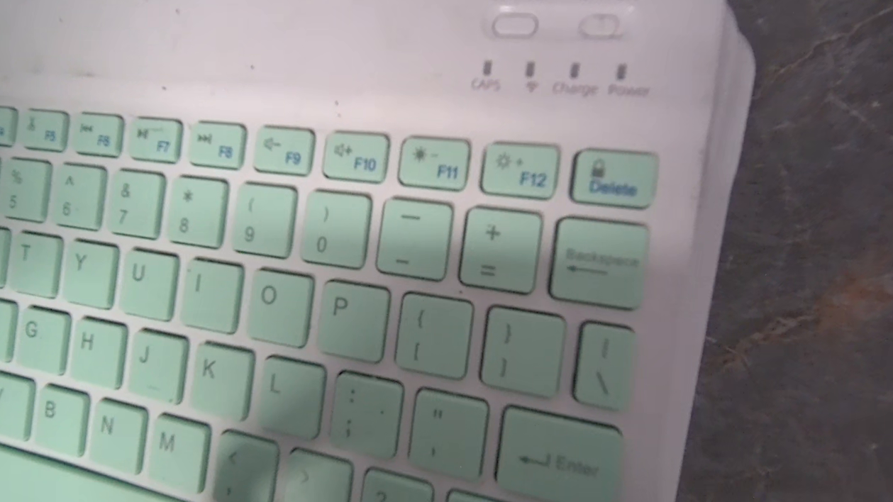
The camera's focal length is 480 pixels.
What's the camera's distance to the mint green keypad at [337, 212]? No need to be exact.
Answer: Around 0.10 m
